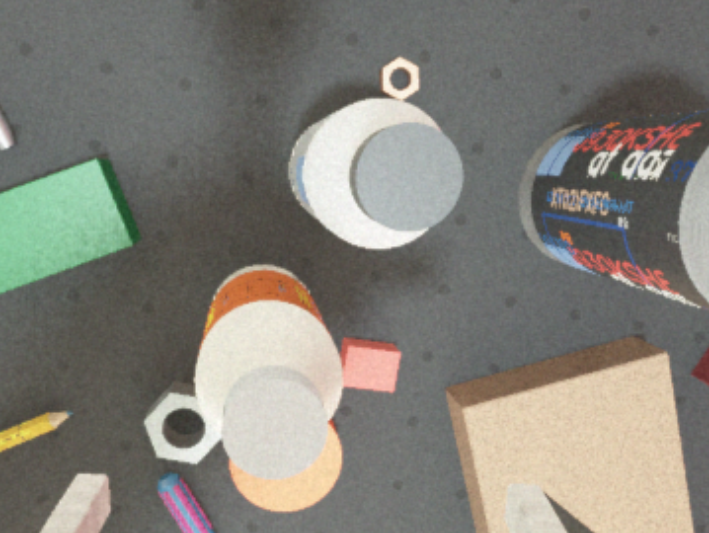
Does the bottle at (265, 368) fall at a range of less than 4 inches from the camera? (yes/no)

No.

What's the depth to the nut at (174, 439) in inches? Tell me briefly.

In camera coordinates, the nut at (174, 439) has a depth of 12.5 inches.

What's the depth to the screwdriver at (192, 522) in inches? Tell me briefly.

The range from the camera to the screwdriver at (192, 522) is 12.6 inches.

